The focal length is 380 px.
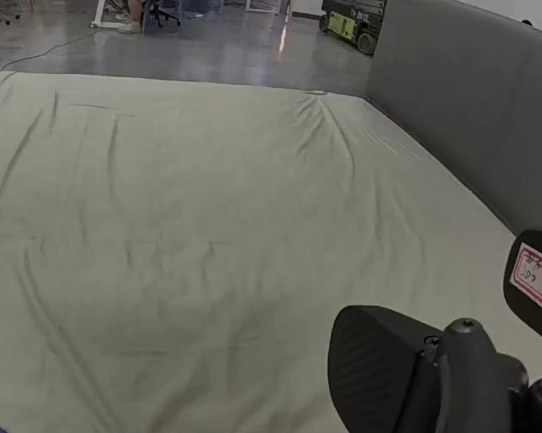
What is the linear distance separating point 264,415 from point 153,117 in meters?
0.862

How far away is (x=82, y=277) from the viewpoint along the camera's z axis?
54.4 cm

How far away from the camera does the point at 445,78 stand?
117.1 cm

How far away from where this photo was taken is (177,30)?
4268mm

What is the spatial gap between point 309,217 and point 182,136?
1.360 feet

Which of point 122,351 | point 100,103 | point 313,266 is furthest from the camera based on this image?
point 100,103

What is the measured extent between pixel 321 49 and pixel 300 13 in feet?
8.789

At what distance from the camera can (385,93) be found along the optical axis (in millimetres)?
1474

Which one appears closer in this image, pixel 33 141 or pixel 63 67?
pixel 33 141

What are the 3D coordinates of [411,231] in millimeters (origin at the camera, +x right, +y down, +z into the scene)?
(337, 45, 884)

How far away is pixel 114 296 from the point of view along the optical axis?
1.771 ft

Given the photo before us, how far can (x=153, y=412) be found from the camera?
0.426m

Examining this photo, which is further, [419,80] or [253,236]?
[419,80]

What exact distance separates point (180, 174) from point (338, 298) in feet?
1.431

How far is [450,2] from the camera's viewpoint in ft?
3.563

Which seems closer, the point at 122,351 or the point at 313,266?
the point at 122,351

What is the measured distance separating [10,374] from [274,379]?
353 millimetres

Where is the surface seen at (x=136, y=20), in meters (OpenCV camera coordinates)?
(-1.412, -2.173, 3.579)

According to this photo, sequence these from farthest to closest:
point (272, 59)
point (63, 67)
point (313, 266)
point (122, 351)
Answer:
point (272, 59), point (63, 67), point (313, 266), point (122, 351)

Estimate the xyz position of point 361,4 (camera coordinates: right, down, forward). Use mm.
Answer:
(1564, -3054, 5108)

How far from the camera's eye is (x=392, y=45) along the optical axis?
4.548 feet

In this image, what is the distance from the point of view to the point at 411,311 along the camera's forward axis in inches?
26.86

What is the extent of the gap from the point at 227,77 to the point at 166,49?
2.986 feet
